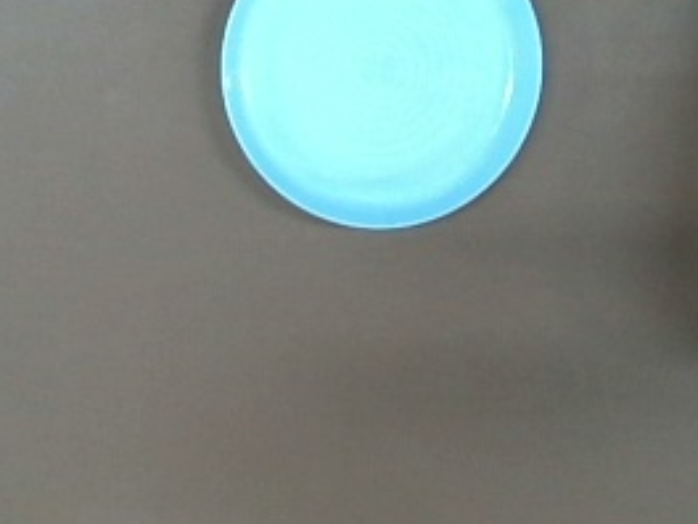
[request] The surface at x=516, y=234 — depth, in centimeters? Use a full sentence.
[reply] The distance from the camera to the surface at x=516, y=234 is 63.4 cm.
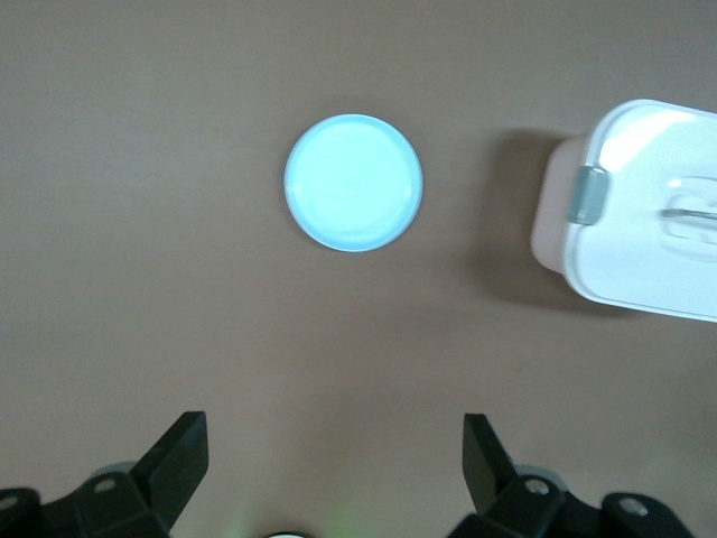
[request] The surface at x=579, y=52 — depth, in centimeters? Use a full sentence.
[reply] The distance from the camera to the surface at x=579, y=52 is 61.7 cm.
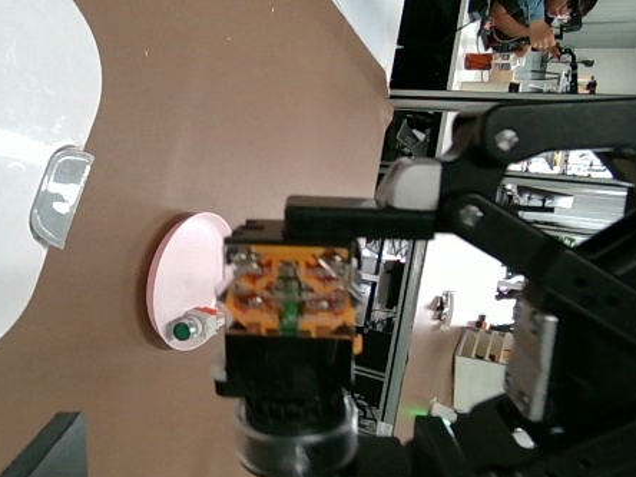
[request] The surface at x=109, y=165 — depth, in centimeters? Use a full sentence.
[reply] The distance from the camera to the surface at x=109, y=165 is 57.1 cm.
